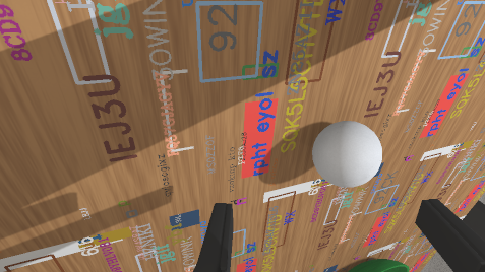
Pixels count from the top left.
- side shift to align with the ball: Right: 0.026 m
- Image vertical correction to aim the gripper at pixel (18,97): Up
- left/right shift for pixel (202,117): Left: 0.055 m
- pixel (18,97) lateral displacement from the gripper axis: Left: 0.122 m
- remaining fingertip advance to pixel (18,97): 0.023 m
